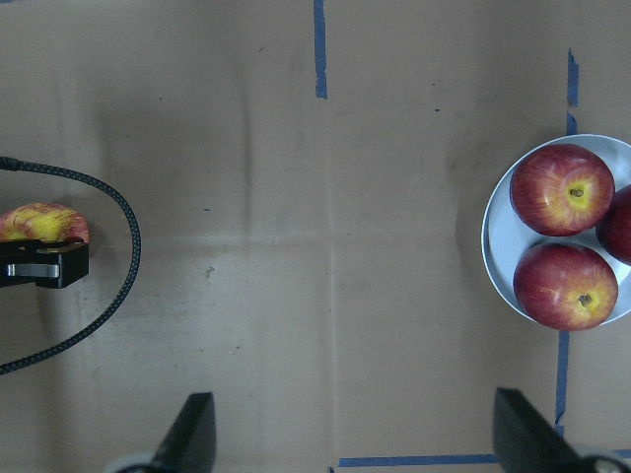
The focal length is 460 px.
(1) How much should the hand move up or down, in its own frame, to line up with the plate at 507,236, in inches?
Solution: The up/down move of the end effector in its own frame that lines it up with the plate at 507,236 is 1.2 inches up.
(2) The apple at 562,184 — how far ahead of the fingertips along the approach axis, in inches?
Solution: Approximately 8.7 inches.
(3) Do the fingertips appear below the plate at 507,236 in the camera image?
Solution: Yes.
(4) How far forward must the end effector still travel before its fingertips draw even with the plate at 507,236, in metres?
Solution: 0.283 metres or so.
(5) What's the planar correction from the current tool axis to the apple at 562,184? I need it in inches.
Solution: It's 7.2 inches to the right and 3.1 inches up in the gripper's frame.
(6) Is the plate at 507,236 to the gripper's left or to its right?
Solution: Right, that's it.
